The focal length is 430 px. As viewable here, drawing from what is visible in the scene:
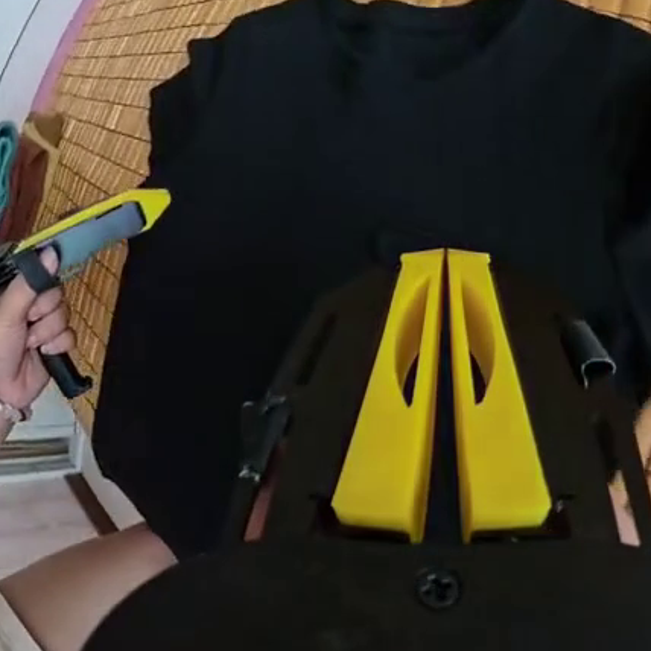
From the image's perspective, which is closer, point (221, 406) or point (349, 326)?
point (349, 326)

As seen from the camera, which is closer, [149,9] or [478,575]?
[478,575]

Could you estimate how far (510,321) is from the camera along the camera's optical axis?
8.5cm

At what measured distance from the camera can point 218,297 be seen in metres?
0.352

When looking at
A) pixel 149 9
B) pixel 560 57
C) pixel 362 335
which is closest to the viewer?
pixel 362 335

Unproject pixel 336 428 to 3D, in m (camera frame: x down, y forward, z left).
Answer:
(0.018, 0.075, -0.002)

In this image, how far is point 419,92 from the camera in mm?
259

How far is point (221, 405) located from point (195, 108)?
0.287 m

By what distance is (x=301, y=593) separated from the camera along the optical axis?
0.168 feet

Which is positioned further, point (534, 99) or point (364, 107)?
point (364, 107)

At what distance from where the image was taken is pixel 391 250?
0.878 ft

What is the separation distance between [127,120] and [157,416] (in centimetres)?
36.9

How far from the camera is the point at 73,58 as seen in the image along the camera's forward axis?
0.702 meters

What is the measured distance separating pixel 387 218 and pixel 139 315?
279 mm

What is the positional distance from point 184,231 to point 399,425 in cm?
35.5

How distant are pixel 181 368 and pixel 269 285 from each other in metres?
0.123

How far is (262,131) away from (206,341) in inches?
7.13

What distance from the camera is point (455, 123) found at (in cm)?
24.3

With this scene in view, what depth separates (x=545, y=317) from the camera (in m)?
0.084

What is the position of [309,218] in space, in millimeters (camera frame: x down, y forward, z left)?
(-77, 306, 13)

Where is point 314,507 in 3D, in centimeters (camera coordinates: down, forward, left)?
(2.8, 6.5, 0.3)

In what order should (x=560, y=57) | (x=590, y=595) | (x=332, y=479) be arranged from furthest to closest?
(x=560, y=57) > (x=332, y=479) > (x=590, y=595)

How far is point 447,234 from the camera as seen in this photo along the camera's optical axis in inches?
9.67
